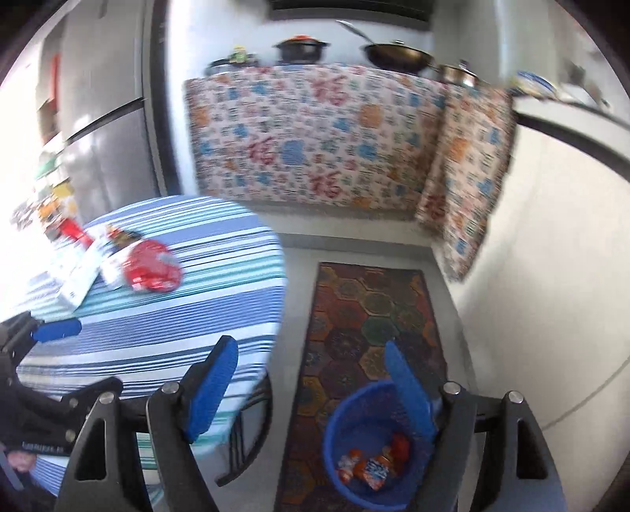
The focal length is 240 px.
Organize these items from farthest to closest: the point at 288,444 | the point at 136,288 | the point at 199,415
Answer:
the point at 288,444, the point at 136,288, the point at 199,415

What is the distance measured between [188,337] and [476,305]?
720 millimetres

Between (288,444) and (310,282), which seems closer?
(288,444)

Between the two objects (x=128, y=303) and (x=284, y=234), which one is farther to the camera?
(x=284, y=234)

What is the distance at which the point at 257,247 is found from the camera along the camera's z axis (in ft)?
1.166

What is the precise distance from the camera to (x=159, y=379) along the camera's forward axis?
0.186 m

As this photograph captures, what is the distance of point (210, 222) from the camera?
41.9 cm

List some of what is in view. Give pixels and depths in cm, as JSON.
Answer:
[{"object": "patterned floor rug", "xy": [370, 299], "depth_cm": 89.6}, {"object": "perforated blue plastic basket", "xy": [354, 418], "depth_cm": 44.5}]

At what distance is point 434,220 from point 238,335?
0.831 meters

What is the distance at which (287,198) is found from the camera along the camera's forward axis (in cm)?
92.4

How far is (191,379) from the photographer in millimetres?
74

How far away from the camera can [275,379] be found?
2.111 ft

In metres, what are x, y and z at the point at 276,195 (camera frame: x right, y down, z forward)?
(-0.137, -0.302, 0.918)

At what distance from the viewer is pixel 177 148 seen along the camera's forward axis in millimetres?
760

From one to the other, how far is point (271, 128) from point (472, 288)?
2.800ft

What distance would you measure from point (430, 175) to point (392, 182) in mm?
150

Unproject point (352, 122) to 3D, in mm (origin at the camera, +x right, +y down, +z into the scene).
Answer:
(143, -506, 696)

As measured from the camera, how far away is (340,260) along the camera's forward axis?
3.542ft
